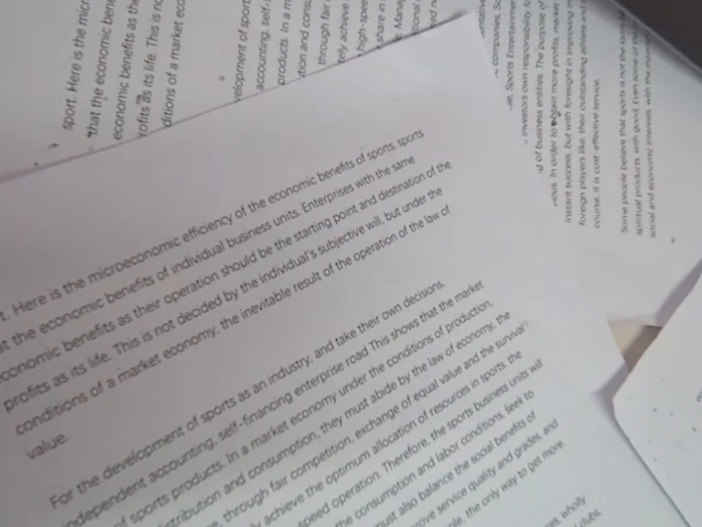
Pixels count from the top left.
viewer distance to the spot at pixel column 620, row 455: 23.0 centimetres.
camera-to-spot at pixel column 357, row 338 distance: 20.7 centimetres.
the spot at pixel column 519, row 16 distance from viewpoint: 24.7 centimetres.
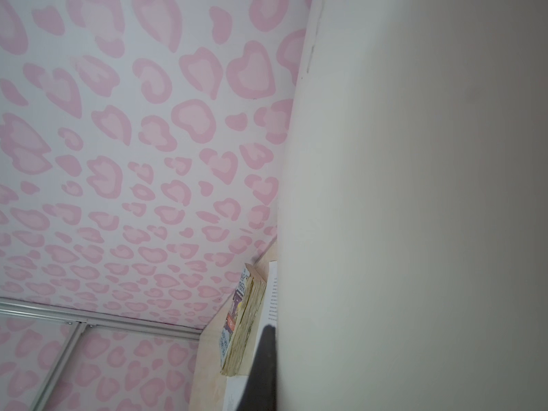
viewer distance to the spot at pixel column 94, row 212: 51.4 centimetres.
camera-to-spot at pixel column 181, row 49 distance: 32.3 centimetres.
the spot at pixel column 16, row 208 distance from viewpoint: 50.1 centimetres.
